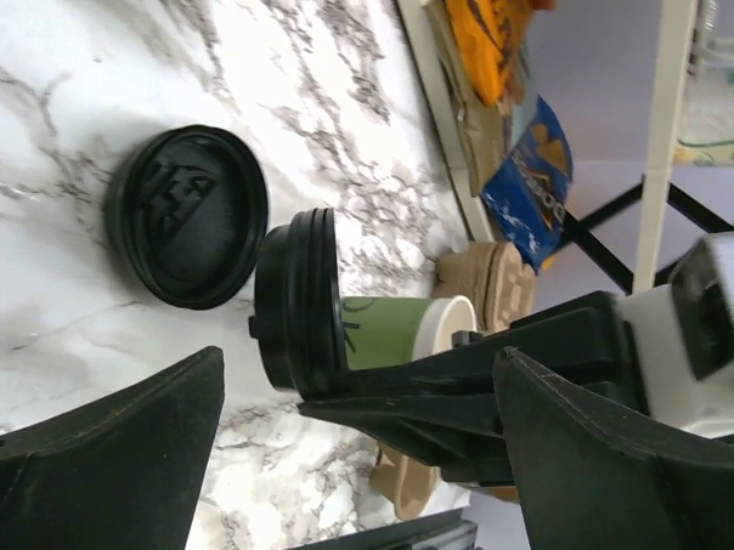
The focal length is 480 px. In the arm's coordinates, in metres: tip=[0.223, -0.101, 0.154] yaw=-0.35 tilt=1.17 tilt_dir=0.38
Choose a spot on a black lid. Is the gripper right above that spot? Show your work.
Black lid: at (187, 197)
Going straight down, the gripper lands at: (89, 305)
Error right in the image ≈ 0.046 m
Error up in the image ≈ 0.050 m
Image right, in the arm's axes = (cos(yaw), sin(yaw)) = (cos(-0.35), sin(-0.35)) = (0.939, -0.343)
Image up, in the arm's axes = (-sin(yaw), cos(yaw)) = (0.343, 0.939)
Move = error right × image right + error up × image up = 0.046 × (0.939, -0.343) + 0.050 × (0.343, 0.939) = (0.060, 0.031) m
New position = tip + move = (0.223, -0.101) + (0.060, 0.031) = (0.283, -0.070) m
Length of the move = √(0.060² + 0.031²) = 0.068 m
Lined up (within 0.02 m)? 0.068 ≥ 0.02, so no
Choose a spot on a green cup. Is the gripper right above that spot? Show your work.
Green cup: at (388, 330)
Going straight down, the gripper lands at: (89, 305)
Error right in the image ≈ 0.161 m
Error up in the image ≈ -0.042 m
Image right, in the arm's axes = (cos(yaw), sin(yaw)) = (cos(-0.35), sin(-0.35)) = (0.939, -0.343)
Image up, in the arm's axes = (-sin(yaw), cos(yaw)) = (0.343, 0.939)
Move = error right × image right + error up × image up = 0.161 × (0.939, -0.343) + (-0.042) × (0.343, 0.939) = (0.137, -0.095) m
New position = tip + move = (0.223, -0.101) + (0.137, -0.095) = (0.360, -0.196) m
Length of the move = √(0.137² + (-0.095)²) = 0.167 m
Lined up (within 0.02 m)? 0.167 ≥ 0.02, so no
